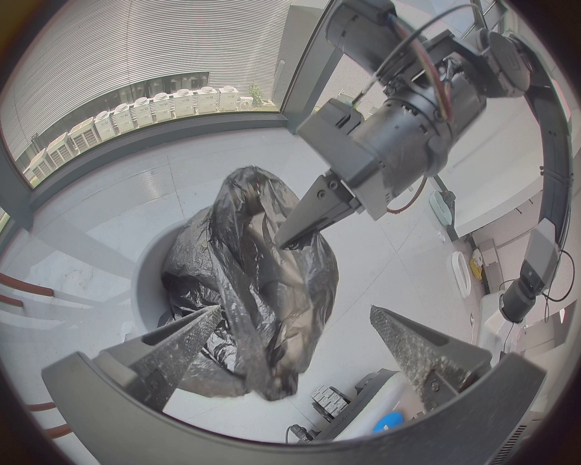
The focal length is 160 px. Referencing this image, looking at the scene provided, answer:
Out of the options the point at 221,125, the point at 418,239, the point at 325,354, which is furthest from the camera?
the point at 418,239

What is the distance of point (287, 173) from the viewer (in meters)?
0.666

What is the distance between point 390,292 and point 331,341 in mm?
378

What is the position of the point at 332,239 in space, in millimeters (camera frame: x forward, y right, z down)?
(617, 168, 25)

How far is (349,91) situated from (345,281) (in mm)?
1231

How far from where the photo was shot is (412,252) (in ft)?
2.661

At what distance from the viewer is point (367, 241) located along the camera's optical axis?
688 mm

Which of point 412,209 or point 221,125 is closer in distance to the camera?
point 221,125

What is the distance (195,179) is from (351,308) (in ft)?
2.408

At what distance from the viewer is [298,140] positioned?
31.68 inches

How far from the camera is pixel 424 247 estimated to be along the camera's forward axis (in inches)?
35.34

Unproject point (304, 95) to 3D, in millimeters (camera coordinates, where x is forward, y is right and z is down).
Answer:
(634, 72, -692)

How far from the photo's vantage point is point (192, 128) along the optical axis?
52.5 centimetres

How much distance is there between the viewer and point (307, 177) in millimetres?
706

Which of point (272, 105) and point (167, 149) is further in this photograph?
point (272, 105)

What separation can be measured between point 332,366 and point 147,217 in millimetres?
758

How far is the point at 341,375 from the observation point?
405 millimetres

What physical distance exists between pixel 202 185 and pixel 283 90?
67.1cm

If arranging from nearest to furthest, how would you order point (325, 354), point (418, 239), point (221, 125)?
point (325, 354) < point (221, 125) < point (418, 239)

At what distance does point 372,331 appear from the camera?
1.678 feet

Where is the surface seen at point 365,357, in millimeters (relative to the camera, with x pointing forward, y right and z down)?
(459, 283, 463)

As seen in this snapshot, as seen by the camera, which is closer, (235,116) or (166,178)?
(166,178)

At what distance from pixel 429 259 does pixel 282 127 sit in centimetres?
130.1
